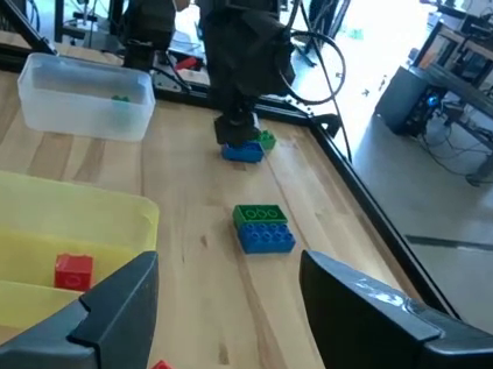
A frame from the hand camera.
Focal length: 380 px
With the blue block at pixel 263,238 as reference, answer right or left: where is the red block at pixel 74,267 in the image?

Left

To bring the yellow tray at pixel 7,219 to the blue block at pixel 263,238, should the robot move it toward the left or the right side of the image?

Right

If we drive the gripper forward 350 mm, do the fingertips go past the point where they'd be even with the red block at pixel 74,267? Answer yes or no.

Yes

